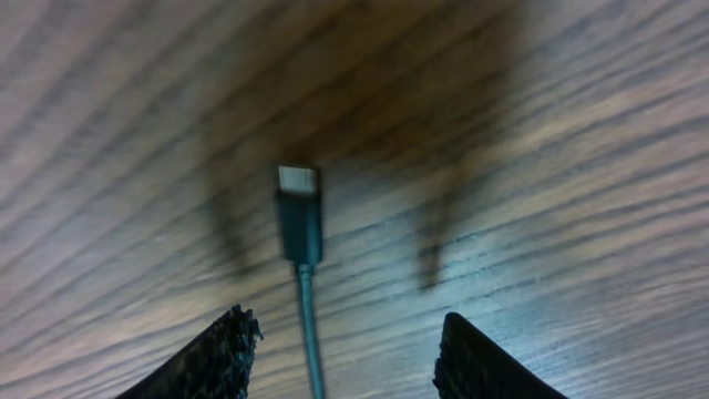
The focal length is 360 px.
(1) Quick check: how far is the spot at pixel (143,100) from the spot at pixel (71,287) (centimetres)?
Solution: 7.2 centimetres.
(2) The charger is less than 5 centimetres from camera, true? True or false?
Solution: False.
(3) Find the table and give the pixel.
Solution: (576,155)
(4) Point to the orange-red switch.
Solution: Not in the image.
